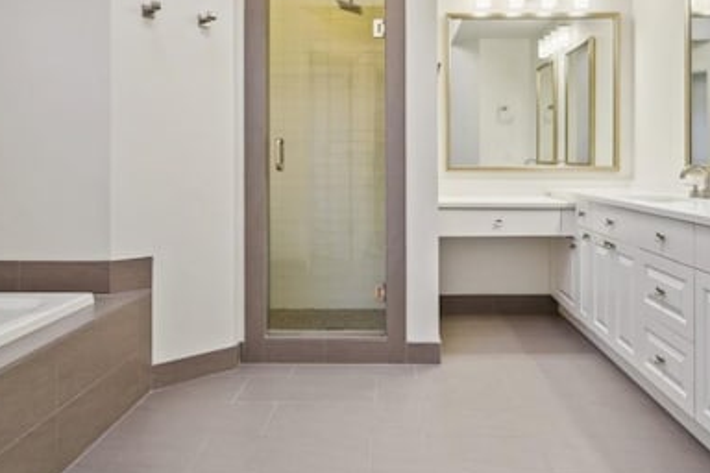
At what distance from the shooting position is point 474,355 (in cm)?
325

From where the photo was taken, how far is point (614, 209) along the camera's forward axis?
282cm

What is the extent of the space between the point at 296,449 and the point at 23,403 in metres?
0.87

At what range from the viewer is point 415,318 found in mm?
3144

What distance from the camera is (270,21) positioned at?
314cm

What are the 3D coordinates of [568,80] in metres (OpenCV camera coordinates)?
(1.36, -0.99, 3.82)

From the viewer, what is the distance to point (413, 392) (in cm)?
276

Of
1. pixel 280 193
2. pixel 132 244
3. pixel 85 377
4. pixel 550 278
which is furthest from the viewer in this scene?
pixel 550 278

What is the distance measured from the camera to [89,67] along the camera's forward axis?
2.56 meters

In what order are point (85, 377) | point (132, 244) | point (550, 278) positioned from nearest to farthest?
point (85, 377)
point (132, 244)
point (550, 278)

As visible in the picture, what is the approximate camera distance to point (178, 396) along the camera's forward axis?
9.11 feet

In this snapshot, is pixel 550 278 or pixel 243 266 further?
pixel 550 278

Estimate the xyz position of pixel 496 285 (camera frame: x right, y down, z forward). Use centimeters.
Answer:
(93, 31, 406)

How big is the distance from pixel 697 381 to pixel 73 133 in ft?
8.31

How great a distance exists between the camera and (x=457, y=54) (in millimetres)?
3867

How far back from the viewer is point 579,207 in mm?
3326

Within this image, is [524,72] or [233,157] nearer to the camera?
[233,157]

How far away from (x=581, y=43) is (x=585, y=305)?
1.70 m

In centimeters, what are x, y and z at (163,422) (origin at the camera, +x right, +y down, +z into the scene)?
(-73, 70, 251)

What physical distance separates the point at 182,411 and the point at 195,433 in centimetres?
24

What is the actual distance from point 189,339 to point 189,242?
0.44m

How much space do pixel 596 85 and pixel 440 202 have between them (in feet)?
4.48

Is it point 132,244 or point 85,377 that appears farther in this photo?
point 132,244
